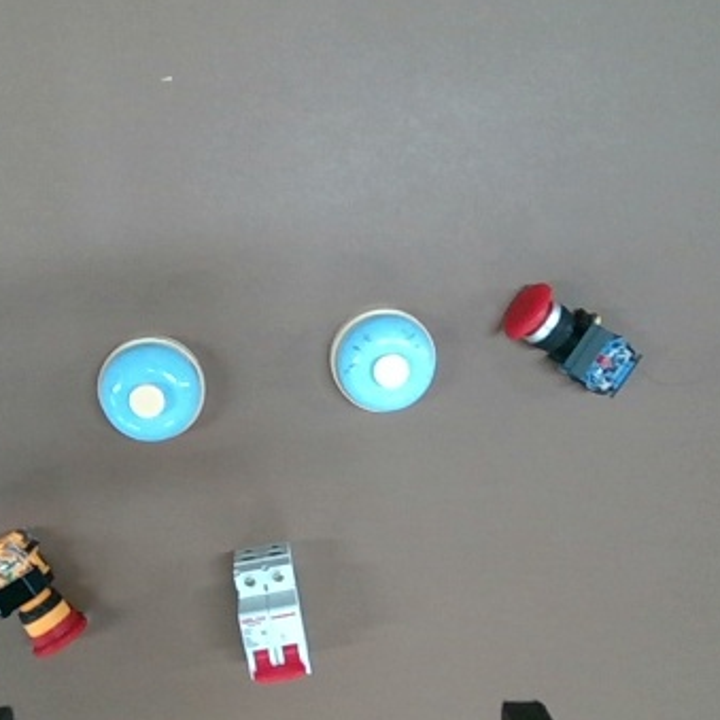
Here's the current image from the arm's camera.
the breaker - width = 0.036 meters
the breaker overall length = 0.081 meters
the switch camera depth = 0.505 meters
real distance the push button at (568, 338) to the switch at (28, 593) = 0.363 meters
